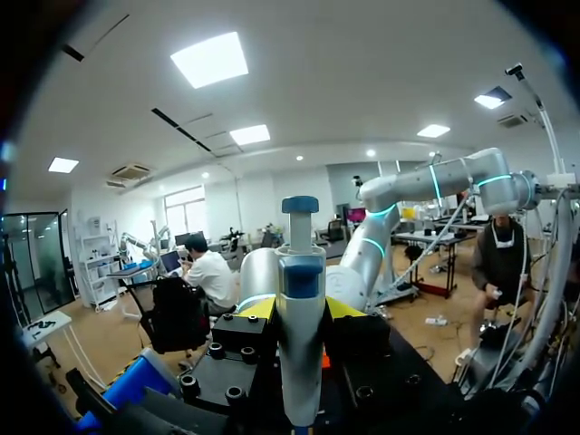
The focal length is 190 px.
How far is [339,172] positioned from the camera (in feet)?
18.013

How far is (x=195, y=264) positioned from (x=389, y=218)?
66.33 inches

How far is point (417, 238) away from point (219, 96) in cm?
292.7

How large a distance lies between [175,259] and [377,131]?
4.024m

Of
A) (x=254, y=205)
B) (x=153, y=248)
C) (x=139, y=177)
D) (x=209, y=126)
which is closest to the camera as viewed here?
(x=209, y=126)

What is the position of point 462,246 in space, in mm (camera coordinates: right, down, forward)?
(3921, 462, 3363)

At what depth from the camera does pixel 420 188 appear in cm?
46.0

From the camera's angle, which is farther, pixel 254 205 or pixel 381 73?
pixel 254 205

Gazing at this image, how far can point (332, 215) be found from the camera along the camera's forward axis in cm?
548.0

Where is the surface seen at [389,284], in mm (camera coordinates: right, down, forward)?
(1210, 770, 2306)

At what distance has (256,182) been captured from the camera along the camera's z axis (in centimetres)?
522.4

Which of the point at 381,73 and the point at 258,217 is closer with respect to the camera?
the point at 381,73

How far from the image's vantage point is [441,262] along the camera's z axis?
9.223 feet

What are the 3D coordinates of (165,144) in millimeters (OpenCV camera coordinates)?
(-2126, -1310, 2312)

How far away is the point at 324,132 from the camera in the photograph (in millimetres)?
3263

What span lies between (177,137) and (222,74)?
58.94 inches

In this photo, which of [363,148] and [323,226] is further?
[323,226]

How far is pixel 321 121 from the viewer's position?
2818mm

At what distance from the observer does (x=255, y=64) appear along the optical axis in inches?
51.26

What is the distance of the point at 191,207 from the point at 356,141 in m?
4.964

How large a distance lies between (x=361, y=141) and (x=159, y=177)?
15.123 feet

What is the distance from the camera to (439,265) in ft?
8.742

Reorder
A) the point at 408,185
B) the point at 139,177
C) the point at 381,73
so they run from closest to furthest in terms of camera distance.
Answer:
the point at 408,185
the point at 381,73
the point at 139,177
